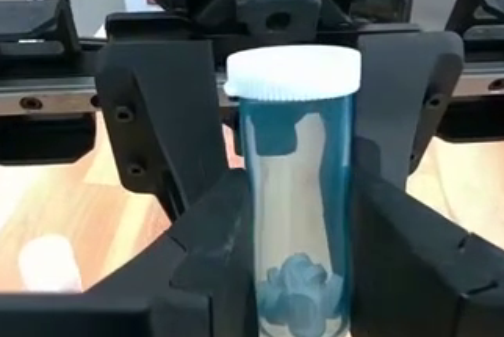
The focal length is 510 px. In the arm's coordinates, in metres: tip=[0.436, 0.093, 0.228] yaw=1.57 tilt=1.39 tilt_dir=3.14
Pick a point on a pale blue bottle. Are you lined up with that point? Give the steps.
Pale blue bottle: at (291, 215)
Where the gripper would land if lowered vertically: (295, 187)
Error right in the picture: about -0.002 m
Error up in the picture: about -0.011 m
Picture right, in the arm's axes = (cos(yaw), sin(yaw)) = (cos(1.57), sin(1.57)) = (0.001, 1.000)
Picture up, in the arm's axes = (-sin(yaw), cos(yaw)) = (-1.000, 0.001)
Move = error right * picture right + error up * picture up = -0.002 * (0.001, 1.000) + (-0.011) * (-1.000, 0.001) = (0.011, -0.002) m
Target = tip + move = (0.436, 0.093) + (0.011, -0.002) = (0.447, 0.091) m
Length of the move = sqrt(0.011^2 + (-0.002)^2) = 0.011 m
Lined up (within 0.02 m)? 0.011 < 0.02, so yes
